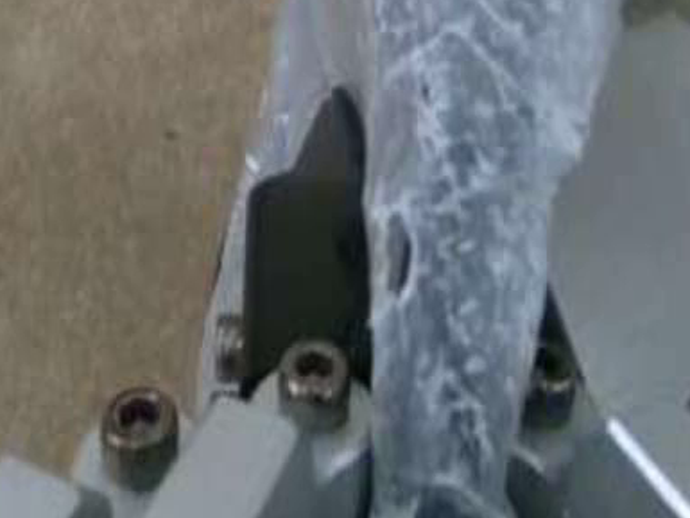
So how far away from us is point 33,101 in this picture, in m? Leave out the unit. 0.455
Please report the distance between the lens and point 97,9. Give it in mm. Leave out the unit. 476
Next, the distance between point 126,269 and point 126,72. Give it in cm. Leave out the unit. 8.6
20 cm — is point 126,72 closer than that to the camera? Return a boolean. false
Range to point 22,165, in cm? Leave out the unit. 44.5
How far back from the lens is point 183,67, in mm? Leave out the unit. 475
